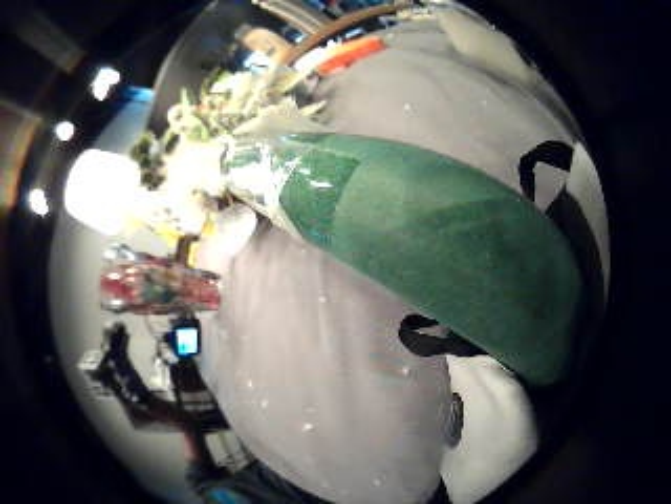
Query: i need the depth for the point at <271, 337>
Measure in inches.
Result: ~5.8 in
